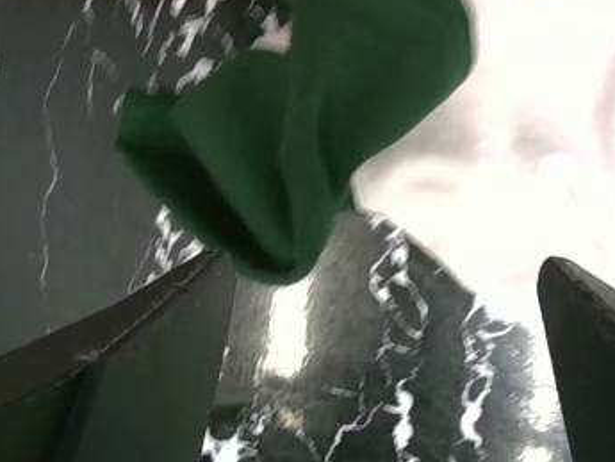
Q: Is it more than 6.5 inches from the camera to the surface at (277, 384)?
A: Yes
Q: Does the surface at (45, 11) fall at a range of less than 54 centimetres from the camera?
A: Yes
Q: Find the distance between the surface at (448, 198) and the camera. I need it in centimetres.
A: 30.0 centimetres
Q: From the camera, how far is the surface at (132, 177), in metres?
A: 0.351 metres
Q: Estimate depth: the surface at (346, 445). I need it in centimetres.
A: 35.1 centimetres
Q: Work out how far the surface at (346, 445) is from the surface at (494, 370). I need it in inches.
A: 3.3 inches
